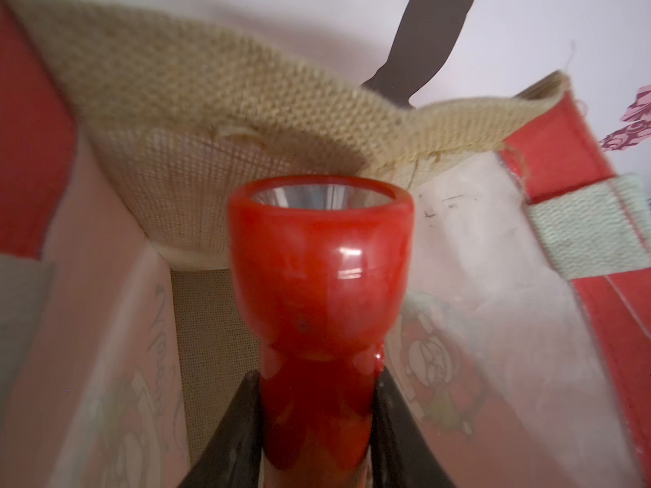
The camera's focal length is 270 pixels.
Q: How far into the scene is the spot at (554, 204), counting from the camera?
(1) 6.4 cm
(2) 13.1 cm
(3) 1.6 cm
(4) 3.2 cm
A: 2
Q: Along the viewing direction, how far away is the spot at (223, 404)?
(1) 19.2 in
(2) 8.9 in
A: 2
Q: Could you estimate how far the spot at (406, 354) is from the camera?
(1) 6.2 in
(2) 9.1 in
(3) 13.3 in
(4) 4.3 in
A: 2
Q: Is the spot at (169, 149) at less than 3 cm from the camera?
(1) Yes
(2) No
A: 2
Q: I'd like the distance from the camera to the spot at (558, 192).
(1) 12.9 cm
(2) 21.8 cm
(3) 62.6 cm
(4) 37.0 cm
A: 1
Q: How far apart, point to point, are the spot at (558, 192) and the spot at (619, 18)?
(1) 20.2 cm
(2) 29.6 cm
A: 1
